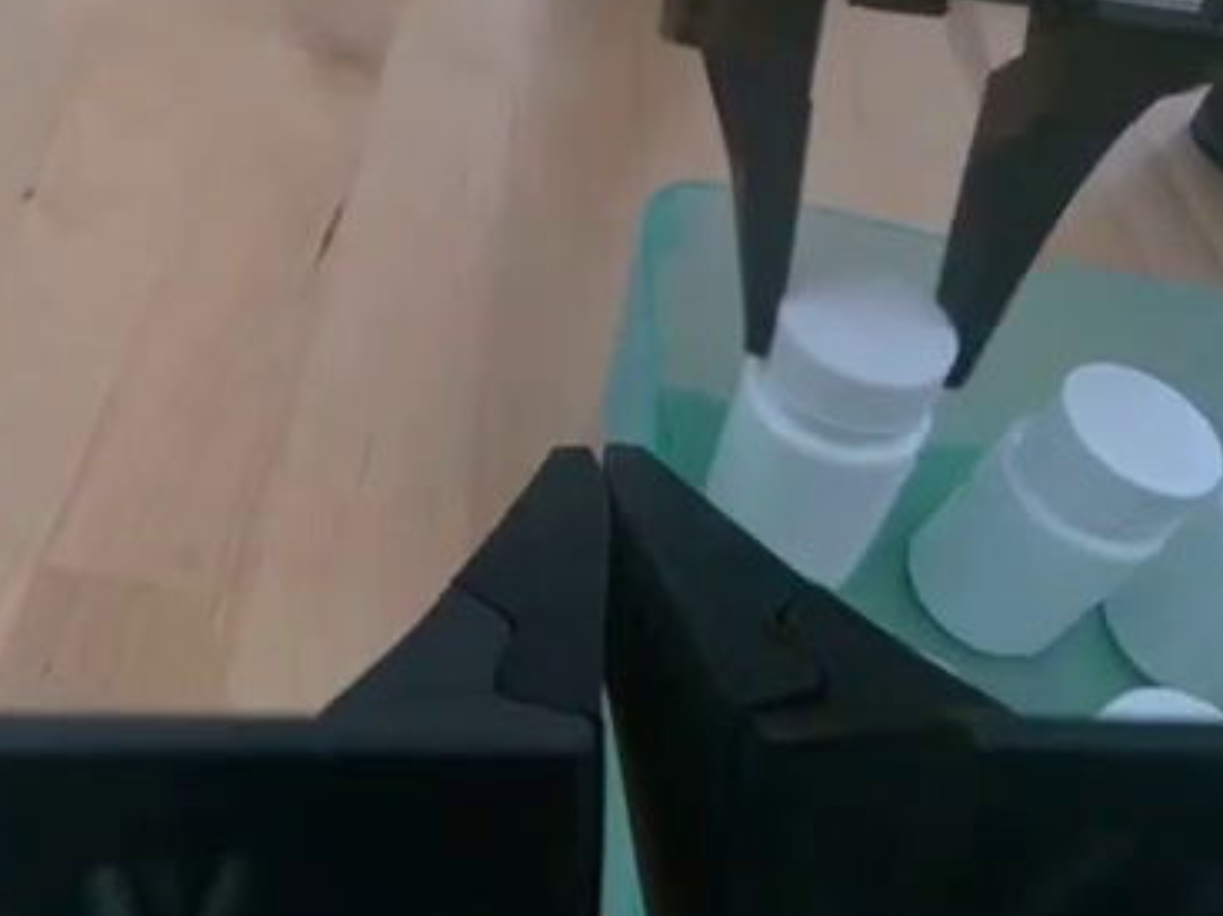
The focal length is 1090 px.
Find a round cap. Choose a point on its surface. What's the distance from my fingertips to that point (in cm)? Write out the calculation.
Where the fingertips would meet: pixel (597, 527), depth ~ 10.9 cm
Round cap: pixel (868, 344), depth ~ 21.3 cm
Ahead = object depth - fingertip depth = 21.3 - 10.9 = 10.4 cm
Right of the fingertips ~ 6.3 cm
Down from the fingertips ~ -1.8 cm
Straight-line distance = sqrt(ahead**2 + right**2 + down**2) = sqrt(10.4**2 + 6.3**2 + (-1.8)**2) = 12.3 cm
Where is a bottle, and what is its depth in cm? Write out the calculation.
Location: (1061, 517)
Edges: (945, 628), (1181, 393)
Size in the image = sqrt((1181 - 945)**2 + (628 - 393)**2) = 333 px
Physical size ~ 7.7 cm
Distance from the camera = focal length * physical size / size in the image = 1090 * 7.7 / 333 = 25.2 cm
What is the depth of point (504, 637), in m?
0.07
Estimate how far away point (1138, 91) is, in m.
0.20
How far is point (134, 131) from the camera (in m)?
0.34
